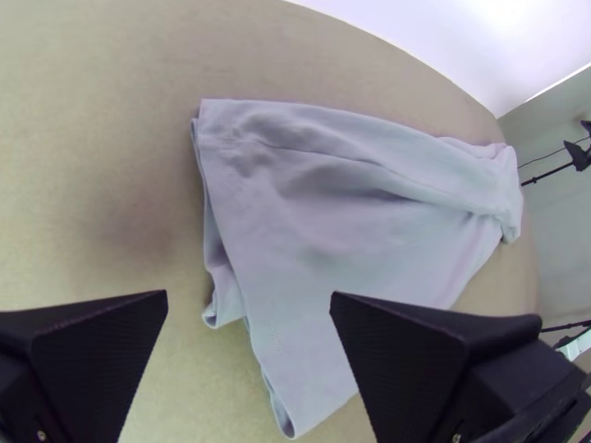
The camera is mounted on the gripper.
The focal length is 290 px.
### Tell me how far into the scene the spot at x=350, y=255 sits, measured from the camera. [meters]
0.176 meters.

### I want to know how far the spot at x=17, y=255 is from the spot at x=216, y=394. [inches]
5.1 inches.

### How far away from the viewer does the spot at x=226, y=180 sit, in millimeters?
149 millimeters.

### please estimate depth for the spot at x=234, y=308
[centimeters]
14.2 centimeters.

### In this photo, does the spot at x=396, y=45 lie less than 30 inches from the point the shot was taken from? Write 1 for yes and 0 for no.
1

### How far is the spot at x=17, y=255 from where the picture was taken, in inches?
3.5 inches.

